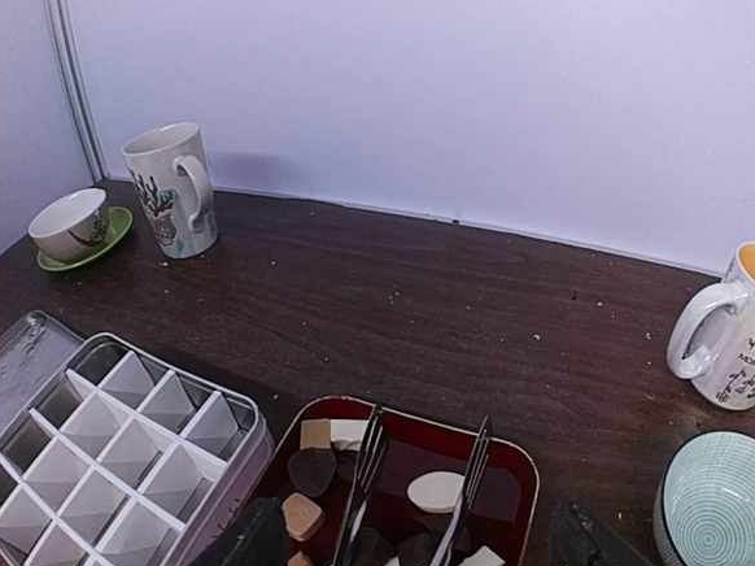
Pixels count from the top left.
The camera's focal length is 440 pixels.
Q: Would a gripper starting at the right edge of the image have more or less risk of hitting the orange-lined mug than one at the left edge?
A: More.
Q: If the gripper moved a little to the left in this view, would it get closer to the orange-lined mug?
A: No.
